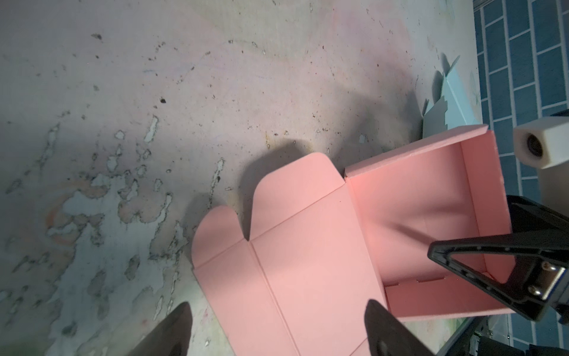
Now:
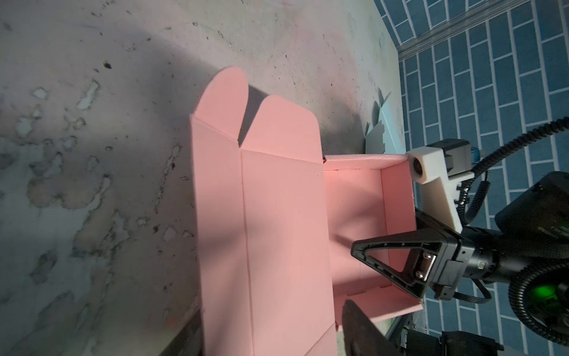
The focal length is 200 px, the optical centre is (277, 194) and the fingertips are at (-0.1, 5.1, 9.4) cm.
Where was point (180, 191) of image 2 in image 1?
[225, 200]
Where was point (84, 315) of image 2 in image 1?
[160, 304]
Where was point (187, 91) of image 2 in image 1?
[227, 108]
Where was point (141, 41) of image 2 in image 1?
[187, 71]
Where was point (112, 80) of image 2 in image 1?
[167, 113]
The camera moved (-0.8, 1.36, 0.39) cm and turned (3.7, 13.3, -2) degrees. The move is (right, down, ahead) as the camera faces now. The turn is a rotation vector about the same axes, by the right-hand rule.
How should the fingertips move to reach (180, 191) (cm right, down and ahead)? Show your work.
In image 1: (225, 200)
Lens distortion: small
Without the rotation = (225, 200) rotated by (-3.7, -13.3, 2) degrees = (170, 211)
Disparity in y = 211 - 191 = 20 px
Pixels from centre = 211 - 194 = 17 px
Depth = (focal length · move down - pixels from centre · move ahead) / disparity = (200 · 1.36 - 17 · 0.39) / 20 = (272 - 6.63) / 20 = 265.37 / 20 = 13.3 cm
Right of the camera = (x - centre x) · depth / focal length = (180 - 277) · 13.3 / 200 = -6.5 cm
Down from the camera = (y - centre y) · depth / focal length = (191 - 194) · 13.3 / 200 = -0.2 cm
From the fingertips = (right, down, depth) - fingertips = (-6.5, -0.2, 13.3) - (-0.1, 5.1, 9.4) = (-6.4, -5.3, 3.9) cm
Between the fingers? no
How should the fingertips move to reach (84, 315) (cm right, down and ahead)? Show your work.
In image 1: (160, 304)
Lens distortion: small
Without the rotation = (160, 304) rotated by (-3.7, -13.3, 2) degrees = (73, 340)
Disparity in y = 340 - 315 = 25 px
Pixels from centre = 340 - 194 = 146 px
Depth = (focal length · move down - pixels from centre · move ahead) / disparity = (200 · 1.36 - 146 · 0.39) / 25 = (272 - 56.94) / 25 = 215.06 / 25 = 8.6 cm
Right of the camera ≈ -8.3 cm
Down from the camera ≈ 4.8 cm
From the fingertips = (right, down, depth) - fingertips = (-8.3, 4.8, 8.6) - (-0.1, 5.1, 9.4) = (-8.2, -0.3, -0.8) cm
Between the fingers? no
